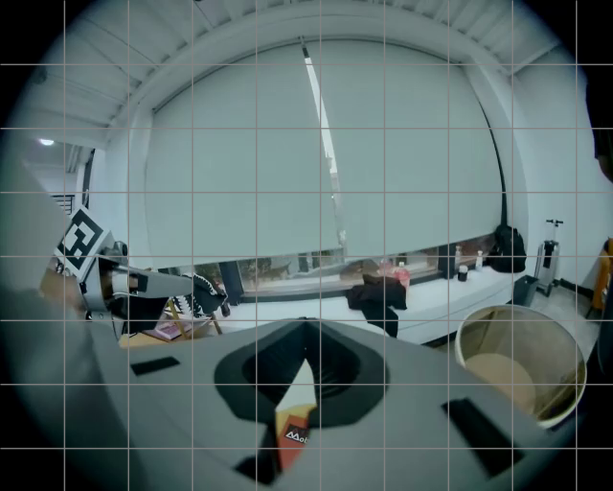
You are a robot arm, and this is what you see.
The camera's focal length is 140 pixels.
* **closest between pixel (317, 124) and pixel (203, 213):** pixel (317, 124)
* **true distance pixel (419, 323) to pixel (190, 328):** 133.6 cm
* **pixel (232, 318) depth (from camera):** 84.2 cm
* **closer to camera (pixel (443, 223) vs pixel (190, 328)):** pixel (190, 328)
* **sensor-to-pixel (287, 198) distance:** 80.9 cm
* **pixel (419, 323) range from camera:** 65.3 cm
